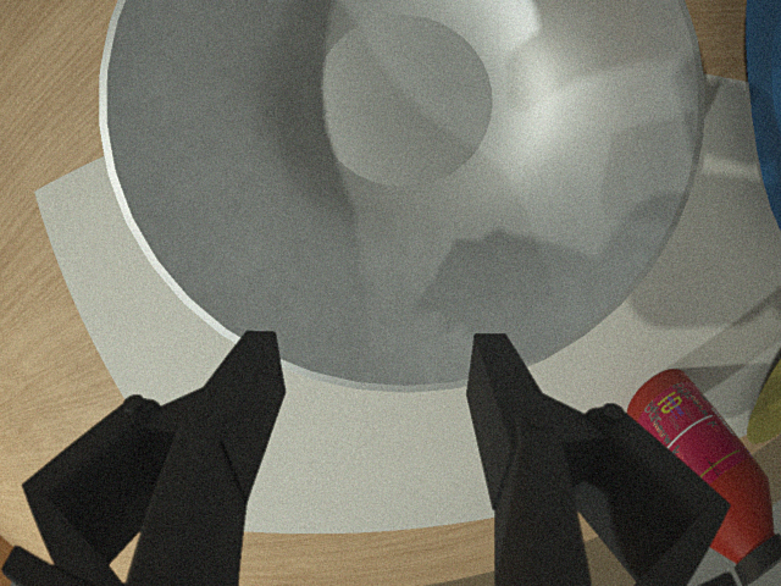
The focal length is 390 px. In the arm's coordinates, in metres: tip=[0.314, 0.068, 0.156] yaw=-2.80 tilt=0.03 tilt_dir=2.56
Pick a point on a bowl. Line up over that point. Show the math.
Bowl: pixel (402, 169)
Where the gripper would land: (378, 272)
Offset right in the image: about 0.009 m
Offset up in the image: about 0.037 m
Image right, in the arm's axes = (cos(yaw), sin(yaw)) = (cos(-2.80), sin(-2.80)) = (-0.942, -0.335)
Image up, in the arm's axes = (-sin(yaw), cos(yaw)) = (0.335, -0.942)
Move = offset right * image right + offset up * image up = 0.009 * (-0.942, -0.335) + 0.037 * (0.335, -0.942) = (0.004, -0.038) m
New position = tip + move = (0.314, 0.068) + (0.004, -0.038) = (0.318, 0.030) m
Distance to move = sqrt(0.004^2 + (-0.038)^2) = 0.038 m
Already lined up (within 0.02 m)? 0.038 >= 0.02, so no
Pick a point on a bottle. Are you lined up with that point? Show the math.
Bottle: pixel (718, 464)
Where the gripper would land: (378, 272)
Offset right in the image: about 0.174 m
Offset up in the image: about -0.080 m
Image right, in the arm's axes = (cos(yaw), sin(yaw)) = (cos(-2.80), sin(-2.80)) = (-0.942, -0.335)
Image up, in the arm's axes = (-sin(yaw), cos(yaw)) = (0.335, -0.942)
Move = offset right * image right + offset up * image up = 0.174 * (-0.942, -0.335) + (-0.080) * (0.335, -0.942) = (-0.191, 0.017) m
New position = tip + move = (0.314, 0.068) + (-0.191, 0.017) = (0.123, 0.085) m
Distance to move = sqrt((-0.191)^2 + 0.017^2) = 0.192 m
Lined up (within 0.02 m)? 0.192 >= 0.02, so no
